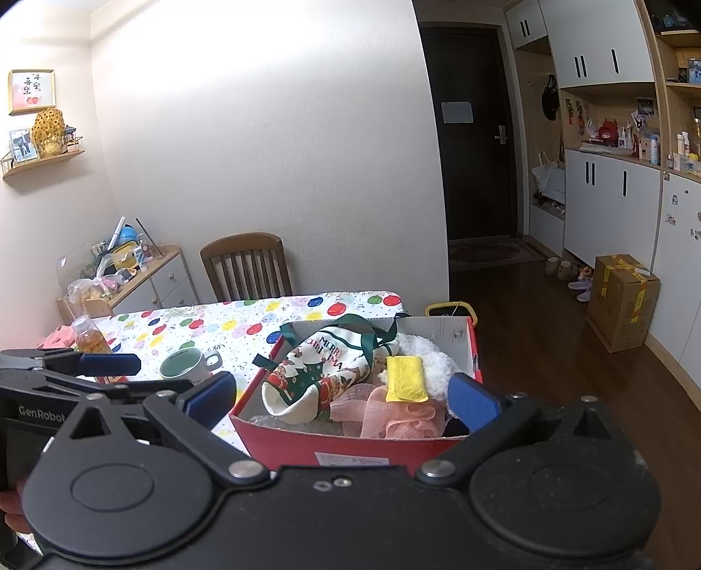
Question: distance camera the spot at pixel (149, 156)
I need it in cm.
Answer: 124.2 cm

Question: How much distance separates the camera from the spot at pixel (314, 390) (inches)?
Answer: 12.3 in

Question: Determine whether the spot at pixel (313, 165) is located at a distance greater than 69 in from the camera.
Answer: no

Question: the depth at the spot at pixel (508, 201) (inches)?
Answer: 105.3 in

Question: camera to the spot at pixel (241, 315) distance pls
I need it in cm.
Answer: 76.9 cm

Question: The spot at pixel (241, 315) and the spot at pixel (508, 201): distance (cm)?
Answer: 276.9 cm

